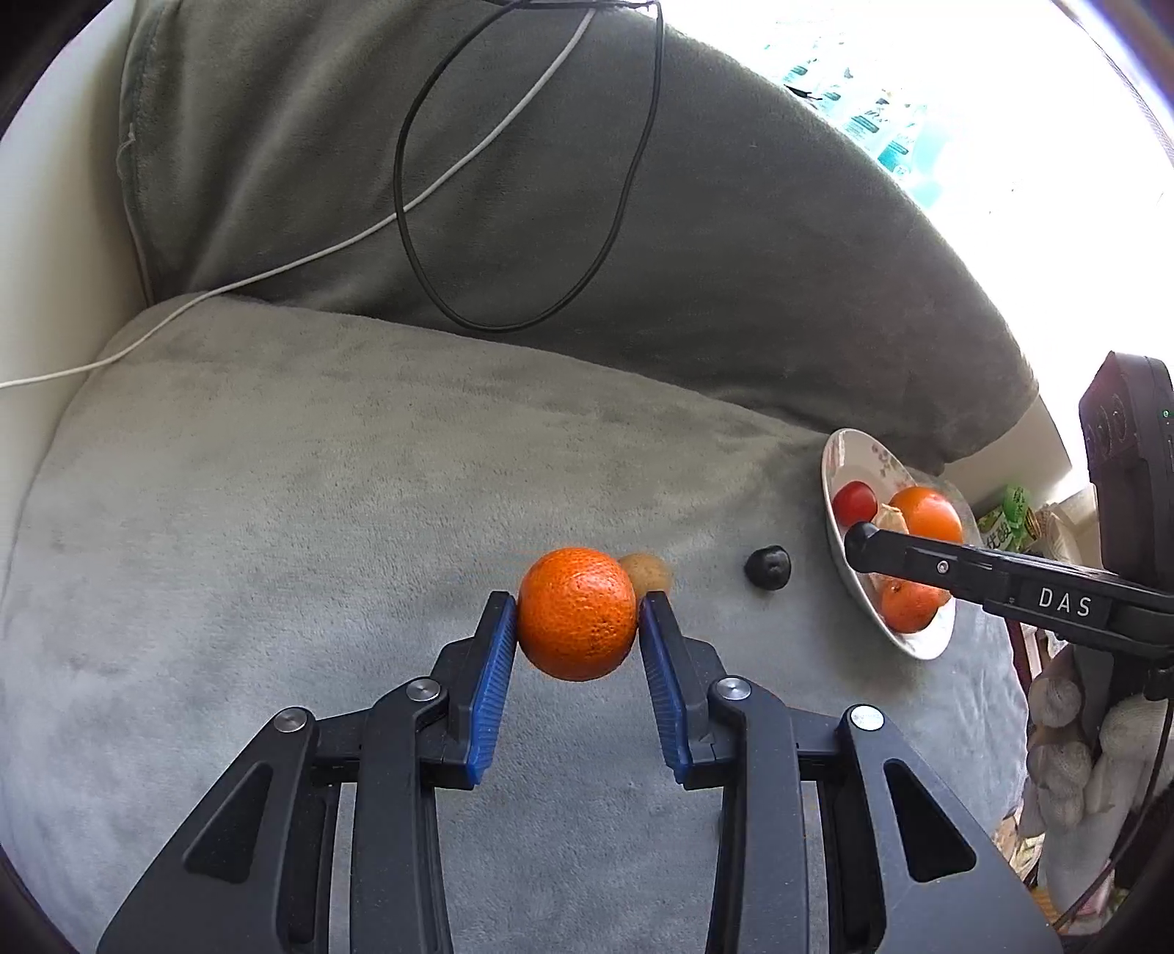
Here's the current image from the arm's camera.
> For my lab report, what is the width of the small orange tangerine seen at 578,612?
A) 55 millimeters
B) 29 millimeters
B)
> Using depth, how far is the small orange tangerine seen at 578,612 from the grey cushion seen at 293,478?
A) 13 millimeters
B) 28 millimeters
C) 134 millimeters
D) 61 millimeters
C)
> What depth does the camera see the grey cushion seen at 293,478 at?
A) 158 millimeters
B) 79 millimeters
A)
